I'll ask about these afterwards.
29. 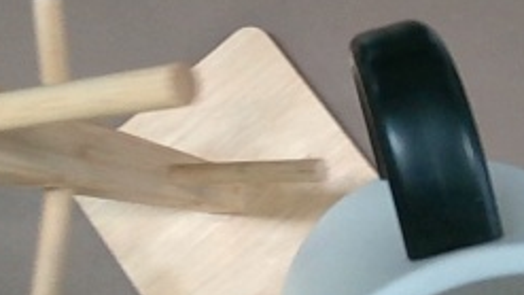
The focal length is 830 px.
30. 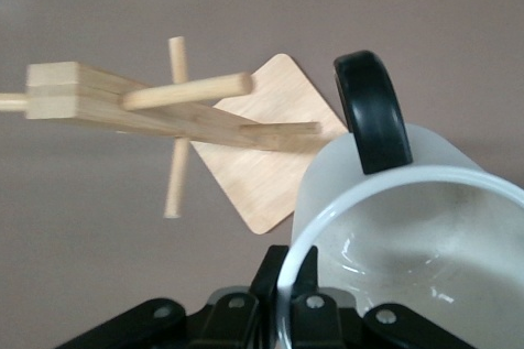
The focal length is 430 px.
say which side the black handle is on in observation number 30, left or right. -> right
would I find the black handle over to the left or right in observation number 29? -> right
